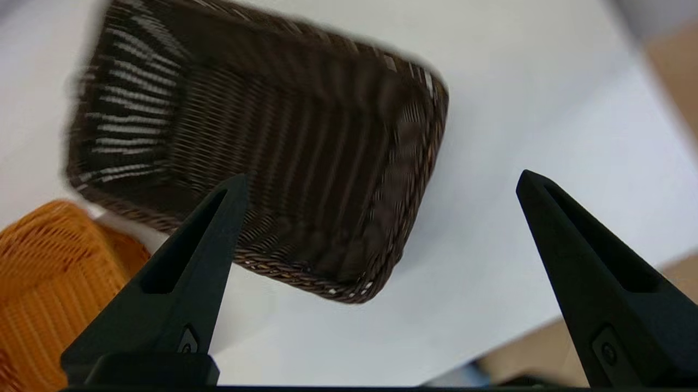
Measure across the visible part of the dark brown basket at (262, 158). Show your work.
Physical size ≈ 33.7 cm
Opposite edges: (81, 74), (422, 197)
Size in the image = sqrt((422 - 81)^2 + (197 - 74)^2) = 363 px
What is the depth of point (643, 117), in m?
0.371
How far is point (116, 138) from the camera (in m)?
0.362
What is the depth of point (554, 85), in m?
0.379
